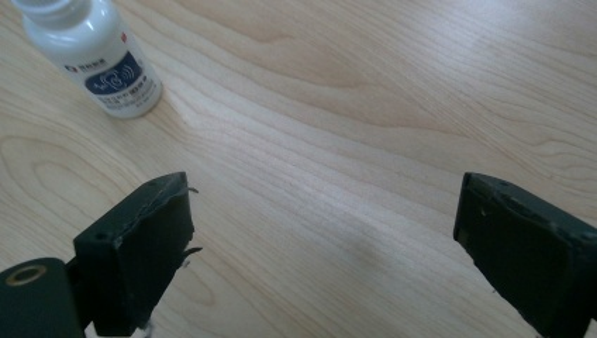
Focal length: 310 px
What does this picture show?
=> It shows a white bottle with a blue label standing on a light wood-grain surface, with my black gripper fingers in view.
How much distance separates the camera from the bottle at <99, 59> (millimeters)?
=> 110
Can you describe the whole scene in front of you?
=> I see a pale wood-grain surface with a small white bottle near the top left corner, carrying a dark blue label. My two black gripper fingers reach in from the lower left and lower right, and there is nothing between them but the bare surface.
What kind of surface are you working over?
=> It's a light-coloured surface with a wood-grain pattern.
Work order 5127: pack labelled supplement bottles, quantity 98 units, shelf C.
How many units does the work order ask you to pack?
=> The work order asks for 98 units.
